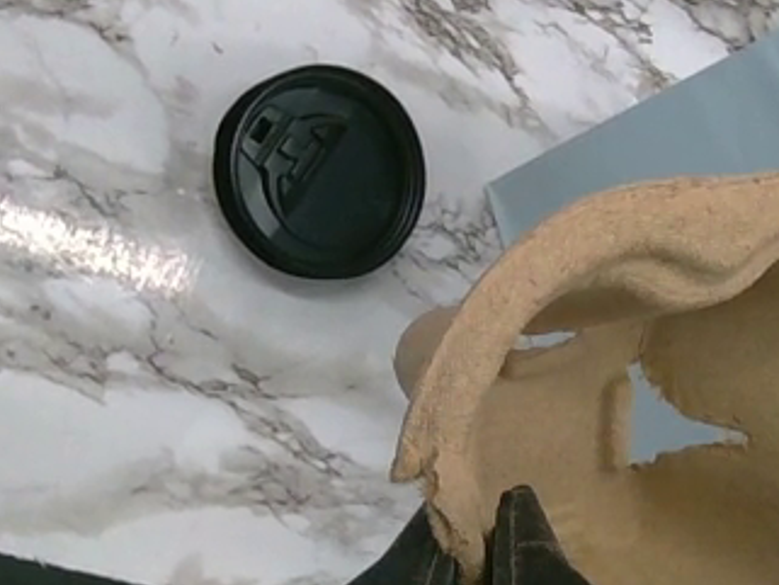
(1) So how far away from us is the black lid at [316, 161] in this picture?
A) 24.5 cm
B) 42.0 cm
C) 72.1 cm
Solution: B
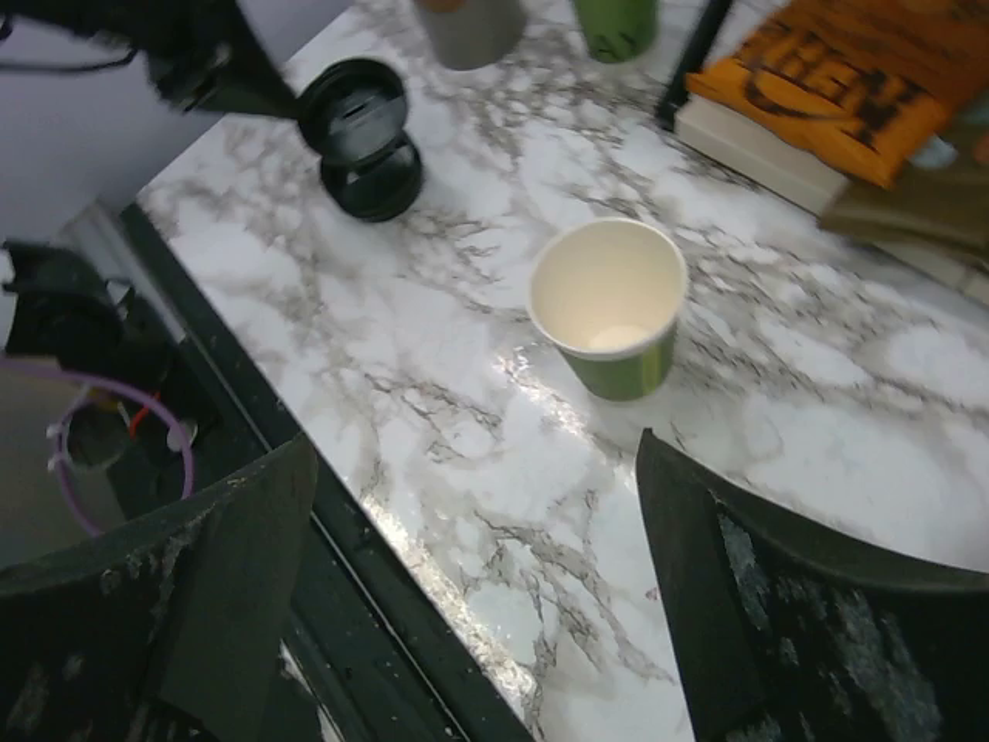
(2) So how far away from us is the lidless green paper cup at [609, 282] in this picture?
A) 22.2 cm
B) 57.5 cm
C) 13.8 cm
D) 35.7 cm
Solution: D
